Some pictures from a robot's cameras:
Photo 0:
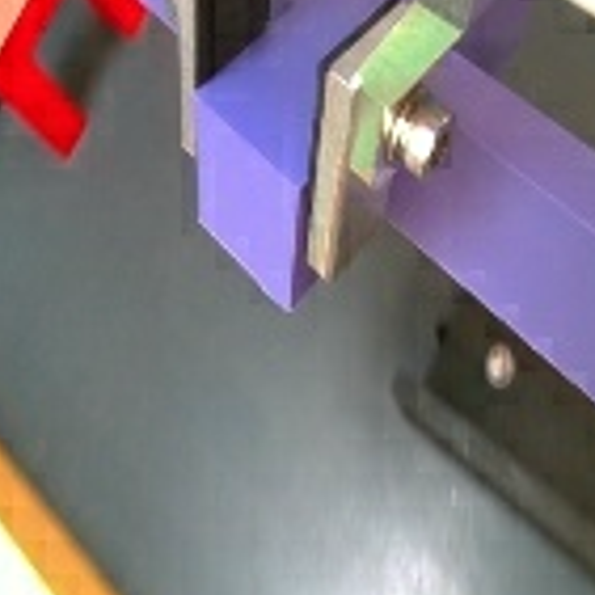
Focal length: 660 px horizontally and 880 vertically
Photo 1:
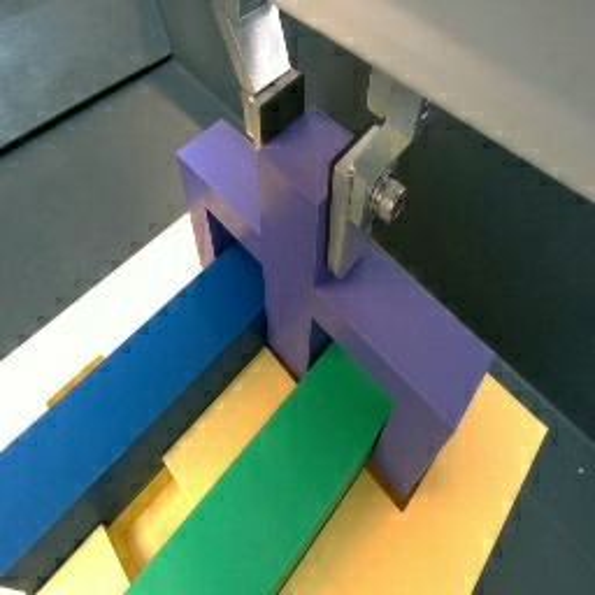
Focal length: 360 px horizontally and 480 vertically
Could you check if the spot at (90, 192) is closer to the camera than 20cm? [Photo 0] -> No.
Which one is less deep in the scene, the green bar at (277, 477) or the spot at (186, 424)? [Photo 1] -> The green bar at (277, 477).
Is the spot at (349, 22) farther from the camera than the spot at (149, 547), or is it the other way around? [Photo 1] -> The spot at (149, 547).
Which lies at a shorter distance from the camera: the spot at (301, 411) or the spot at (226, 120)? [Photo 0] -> The spot at (226, 120).
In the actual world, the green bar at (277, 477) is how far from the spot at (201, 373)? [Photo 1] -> 5.2cm.
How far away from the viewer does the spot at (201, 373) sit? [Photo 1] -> 17.2cm.
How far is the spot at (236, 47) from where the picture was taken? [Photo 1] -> 12.0cm.
